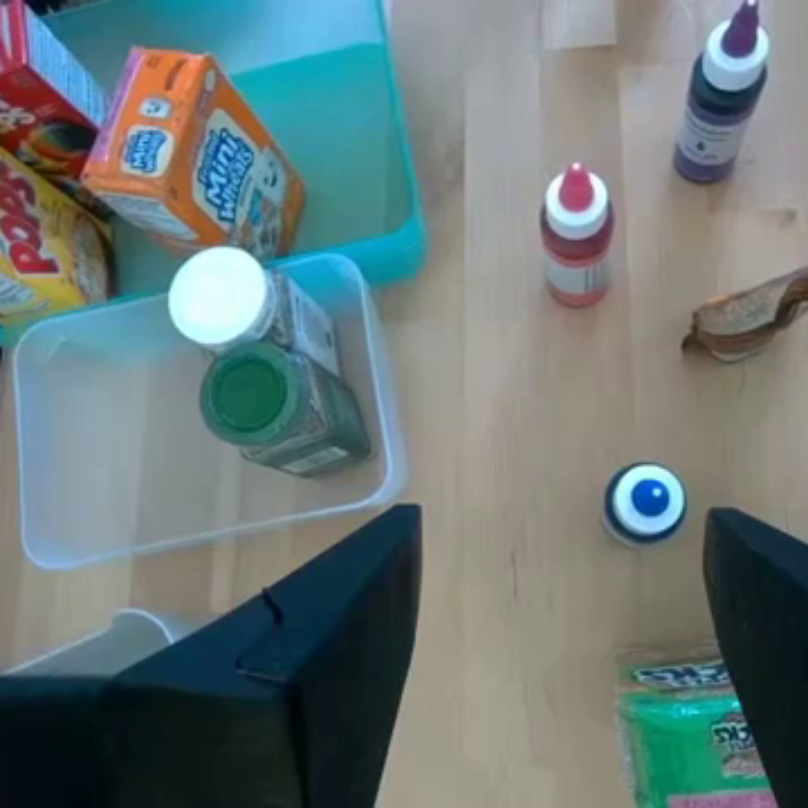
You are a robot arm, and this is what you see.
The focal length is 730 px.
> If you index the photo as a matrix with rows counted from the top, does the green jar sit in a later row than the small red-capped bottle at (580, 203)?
Yes.
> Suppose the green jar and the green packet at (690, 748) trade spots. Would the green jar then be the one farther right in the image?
Yes.
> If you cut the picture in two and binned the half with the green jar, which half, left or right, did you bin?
Left.
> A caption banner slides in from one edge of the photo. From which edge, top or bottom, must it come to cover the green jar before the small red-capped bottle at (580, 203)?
Bottom.
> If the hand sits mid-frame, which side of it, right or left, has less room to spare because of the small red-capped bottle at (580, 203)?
Right.
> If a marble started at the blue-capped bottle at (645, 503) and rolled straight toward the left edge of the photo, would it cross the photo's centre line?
Yes.
